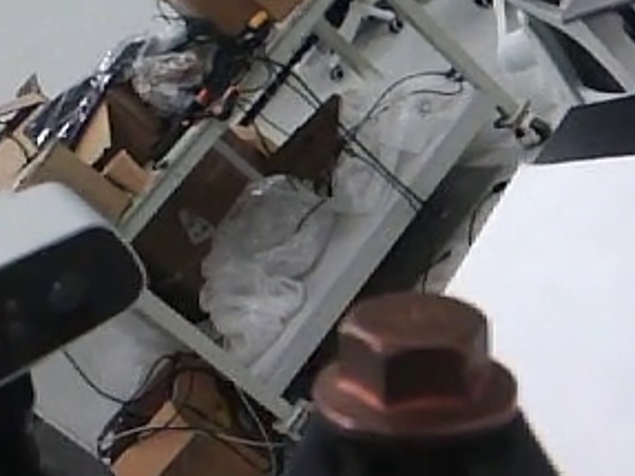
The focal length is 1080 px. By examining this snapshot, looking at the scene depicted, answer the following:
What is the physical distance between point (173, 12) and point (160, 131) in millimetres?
312

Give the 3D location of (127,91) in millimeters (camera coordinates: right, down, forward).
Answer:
(-365, -282, 2118)

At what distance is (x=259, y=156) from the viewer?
234.8 cm

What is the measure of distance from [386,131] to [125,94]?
615 mm

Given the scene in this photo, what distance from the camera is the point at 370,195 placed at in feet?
7.327

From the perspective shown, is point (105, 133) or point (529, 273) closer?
point (529, 273)

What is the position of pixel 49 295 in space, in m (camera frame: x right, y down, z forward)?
(-0.055, 0.012, 0.232)

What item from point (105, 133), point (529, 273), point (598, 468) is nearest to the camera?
point (598, 468)

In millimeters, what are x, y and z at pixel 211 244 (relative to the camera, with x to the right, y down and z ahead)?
(-213, 12, 2223)

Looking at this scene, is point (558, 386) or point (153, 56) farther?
point (153, 56)

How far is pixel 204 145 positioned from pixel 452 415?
6.444 feet

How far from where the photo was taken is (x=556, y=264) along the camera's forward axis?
70.1cm

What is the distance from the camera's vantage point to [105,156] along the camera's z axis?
2.021 m

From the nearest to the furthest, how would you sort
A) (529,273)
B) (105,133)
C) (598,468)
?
(598,468) < (529,273) < (105,133)

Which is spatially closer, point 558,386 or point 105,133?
point 558,386

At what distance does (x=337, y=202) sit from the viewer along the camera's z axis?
2.245 meters

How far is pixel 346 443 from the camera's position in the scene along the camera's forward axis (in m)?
0.107

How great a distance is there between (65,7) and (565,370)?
295.7 cm

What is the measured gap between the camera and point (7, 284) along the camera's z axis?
0.739 ft

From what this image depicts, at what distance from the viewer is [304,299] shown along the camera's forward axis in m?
2.165

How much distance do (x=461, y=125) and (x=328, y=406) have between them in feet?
7.283

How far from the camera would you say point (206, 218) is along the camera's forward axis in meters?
2.240
